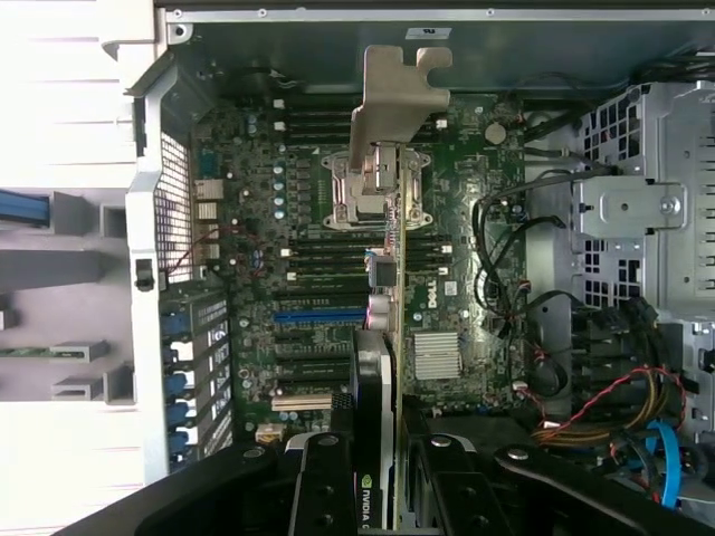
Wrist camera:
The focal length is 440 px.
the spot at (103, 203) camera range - 42.2 centimeters.
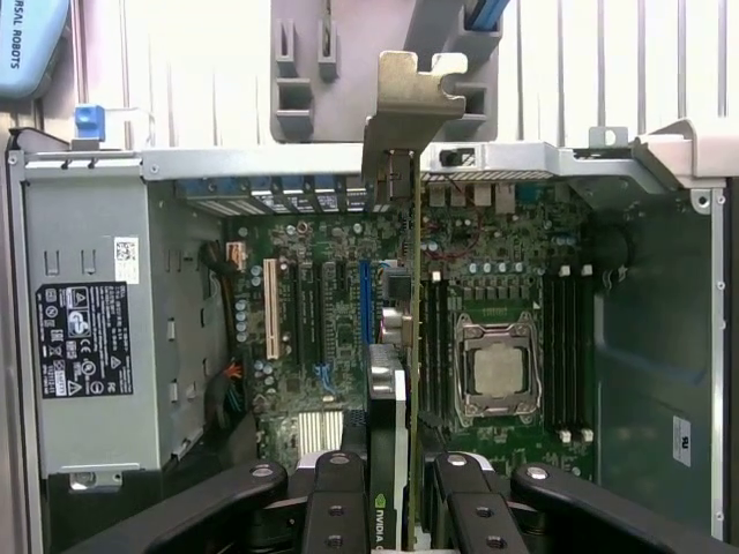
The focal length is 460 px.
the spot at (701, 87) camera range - 43.4 centimeters.
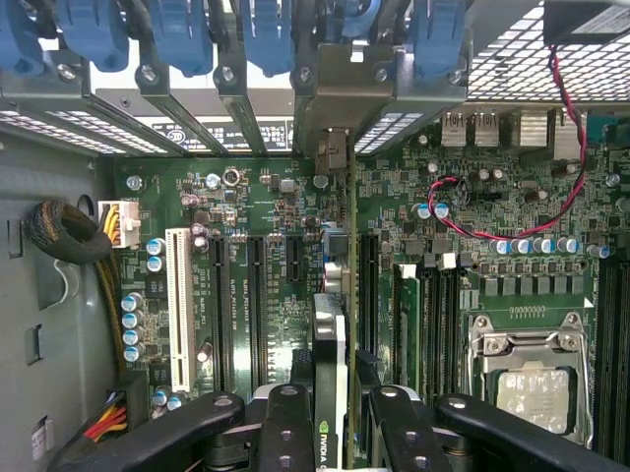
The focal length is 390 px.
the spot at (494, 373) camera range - 22.2 centimeters.
